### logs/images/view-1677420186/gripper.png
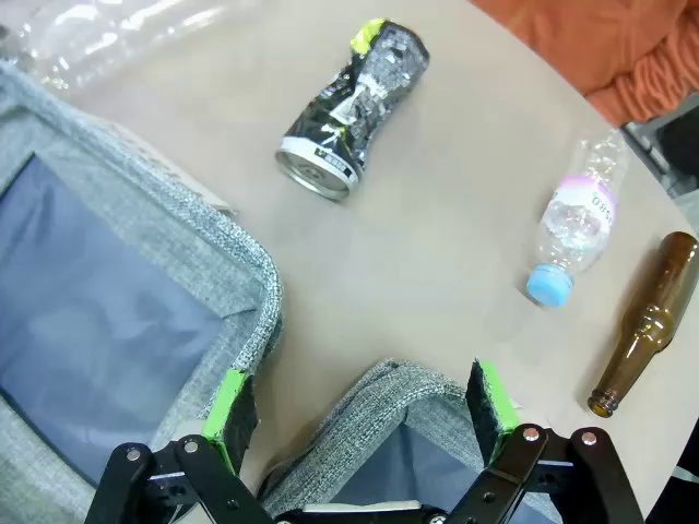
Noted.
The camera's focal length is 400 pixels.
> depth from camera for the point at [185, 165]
26.0cm.
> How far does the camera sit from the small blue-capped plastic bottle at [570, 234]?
Roughly 25.3cm.
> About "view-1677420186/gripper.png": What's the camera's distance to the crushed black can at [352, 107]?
It's 23.3cm away.
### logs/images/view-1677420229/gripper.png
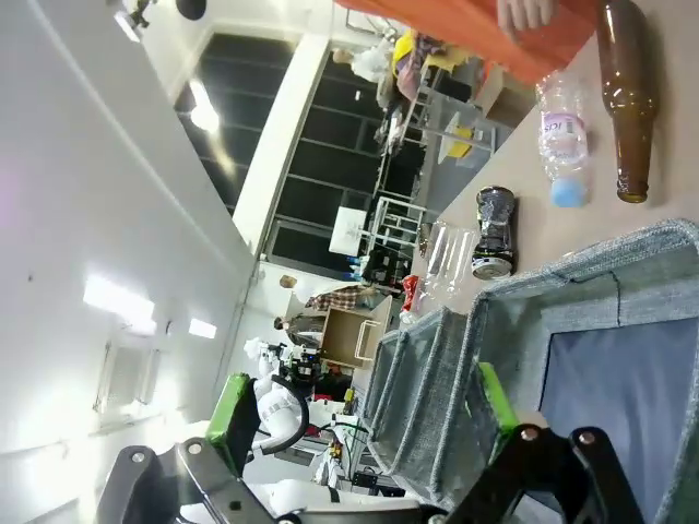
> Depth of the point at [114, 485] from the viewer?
Roughly 7.8cm.
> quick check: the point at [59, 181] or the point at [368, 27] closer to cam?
The nearer one is the point at [59, 181].
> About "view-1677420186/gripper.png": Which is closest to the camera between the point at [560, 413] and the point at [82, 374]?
The nearer one is the point at [82, 374].
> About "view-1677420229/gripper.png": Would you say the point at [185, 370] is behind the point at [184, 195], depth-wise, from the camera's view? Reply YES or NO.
YES
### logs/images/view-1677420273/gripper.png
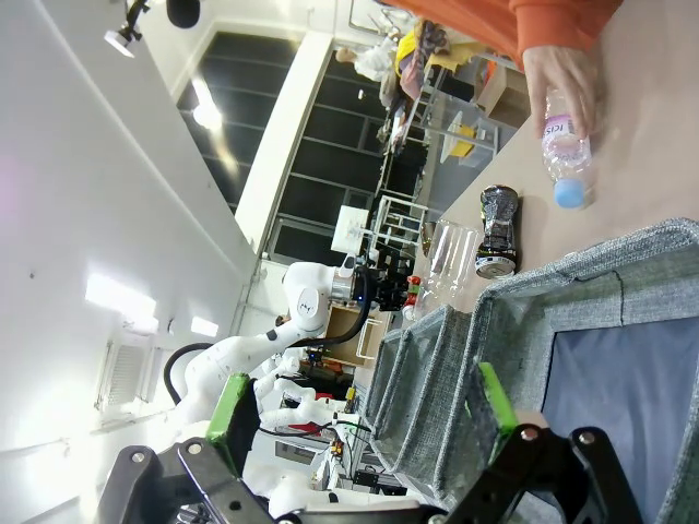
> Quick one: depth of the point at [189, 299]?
Roughly 379.8cm.
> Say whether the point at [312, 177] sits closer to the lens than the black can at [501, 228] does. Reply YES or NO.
NO
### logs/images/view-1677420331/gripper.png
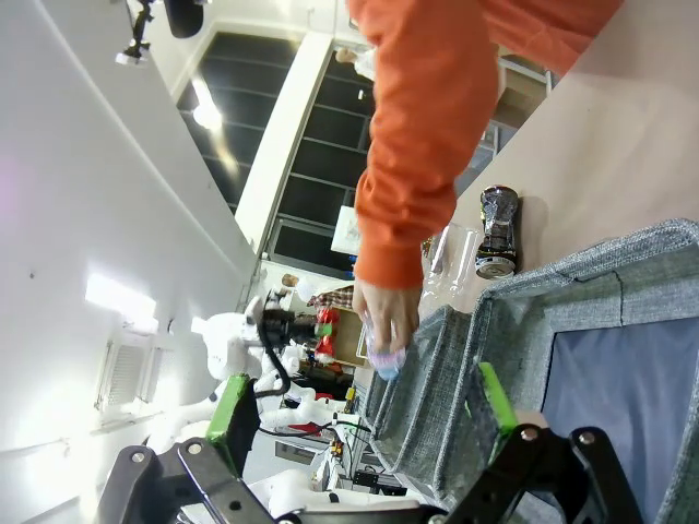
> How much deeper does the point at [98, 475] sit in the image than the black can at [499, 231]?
Close to 177.4cm.
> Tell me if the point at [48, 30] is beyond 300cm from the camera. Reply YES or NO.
NO
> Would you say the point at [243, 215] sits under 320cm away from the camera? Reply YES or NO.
NO
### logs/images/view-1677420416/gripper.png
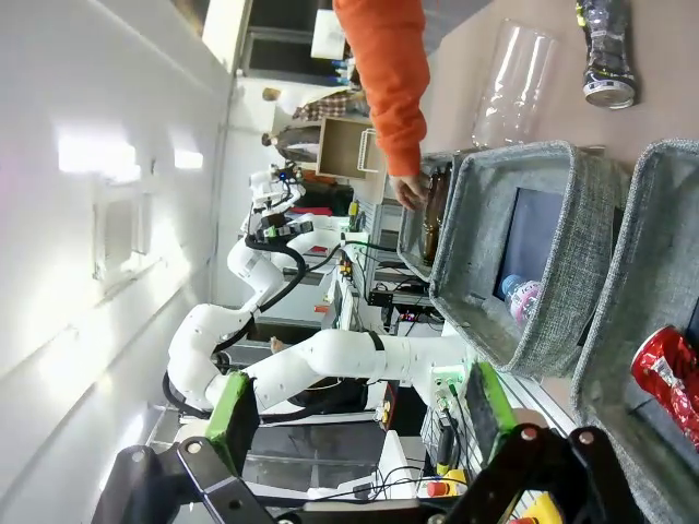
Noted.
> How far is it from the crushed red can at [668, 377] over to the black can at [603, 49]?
They're about 30.8cm apart.
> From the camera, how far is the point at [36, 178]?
Around 159.5cm.
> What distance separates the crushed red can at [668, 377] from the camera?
Roughly 20.4cm.
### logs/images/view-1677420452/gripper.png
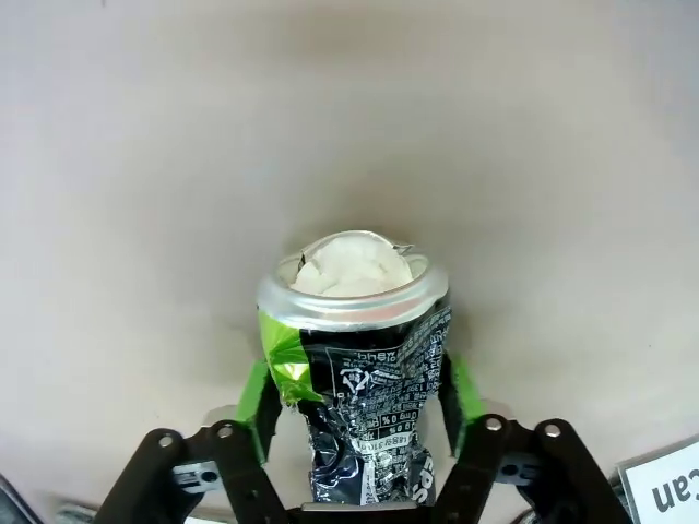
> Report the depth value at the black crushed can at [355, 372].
Its depth is about 10.3cm.
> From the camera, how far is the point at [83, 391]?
I'd estimate 16.1cm.
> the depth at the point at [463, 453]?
Roughly 9.3cm from the viewpoint.
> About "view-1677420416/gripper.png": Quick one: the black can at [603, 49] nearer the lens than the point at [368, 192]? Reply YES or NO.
YES
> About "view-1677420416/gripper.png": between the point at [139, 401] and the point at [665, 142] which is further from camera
It's the point at [139, 401].
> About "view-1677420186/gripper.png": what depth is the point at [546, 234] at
Estimated at 27.8cm.
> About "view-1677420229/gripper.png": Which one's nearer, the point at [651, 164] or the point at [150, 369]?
The point at [651, 164] sits closer.
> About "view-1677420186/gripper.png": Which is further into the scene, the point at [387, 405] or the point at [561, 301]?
Probably the point at [561, 301].
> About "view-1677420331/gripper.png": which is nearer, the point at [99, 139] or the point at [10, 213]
The closer one is the point at [10, 213].
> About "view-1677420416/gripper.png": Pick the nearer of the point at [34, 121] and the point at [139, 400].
Going with the point at [34, 121].
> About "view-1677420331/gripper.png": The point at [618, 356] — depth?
I'd estimate 25.4cm.
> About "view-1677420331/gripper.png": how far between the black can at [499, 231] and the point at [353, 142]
It comes to 512.4cm.
